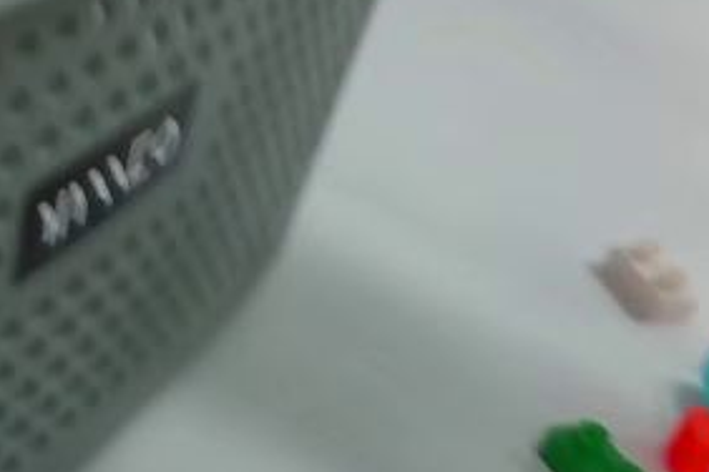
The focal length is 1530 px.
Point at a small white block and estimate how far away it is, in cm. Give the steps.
Location: (637, 272)
Edges: (614, 249), (685, 320)
Apparent size = sqrt((685 - 614)^2 + (320 - 249)^2) = 100 px
Physical size: about 3.2 cm
Distance from the camera = focal length * physical size / apparent size = 1530 * 3.2 / 100 = 49.0 cm
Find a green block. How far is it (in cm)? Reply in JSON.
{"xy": [582, 455], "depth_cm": 40.5}
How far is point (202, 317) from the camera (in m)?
0.379
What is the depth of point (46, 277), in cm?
27.9
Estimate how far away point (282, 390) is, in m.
0.414
